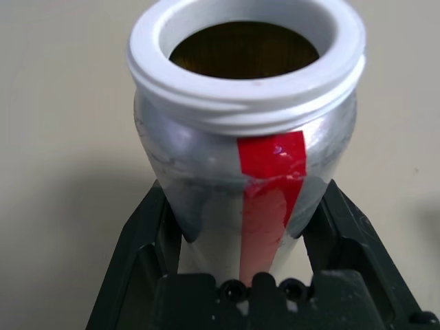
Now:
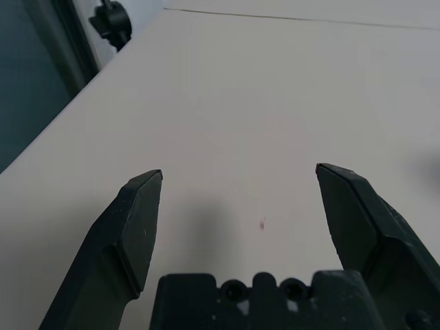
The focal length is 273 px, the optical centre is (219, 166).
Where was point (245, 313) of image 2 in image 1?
on the gripper
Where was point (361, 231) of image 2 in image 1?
on the gripper
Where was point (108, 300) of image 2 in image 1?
on the gripper
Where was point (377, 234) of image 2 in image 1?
on the gripper
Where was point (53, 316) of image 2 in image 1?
on the gripper
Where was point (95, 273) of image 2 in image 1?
on the gripper
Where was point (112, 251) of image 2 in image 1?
on the gripper
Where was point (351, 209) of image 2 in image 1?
on the gripper
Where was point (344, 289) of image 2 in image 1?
on the gripper
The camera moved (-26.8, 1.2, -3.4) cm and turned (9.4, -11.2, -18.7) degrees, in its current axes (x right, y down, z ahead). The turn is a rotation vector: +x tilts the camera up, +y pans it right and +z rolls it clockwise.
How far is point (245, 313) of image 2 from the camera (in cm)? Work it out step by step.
Same point in image 1: it moves with the camera, so can't triangulate
Estimated depth ≈ 5.7 cm
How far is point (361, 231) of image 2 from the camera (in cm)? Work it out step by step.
Same point in image 1: it moves with the camera, so can't triangulate
Estimated depth ≈ 8.5 cm
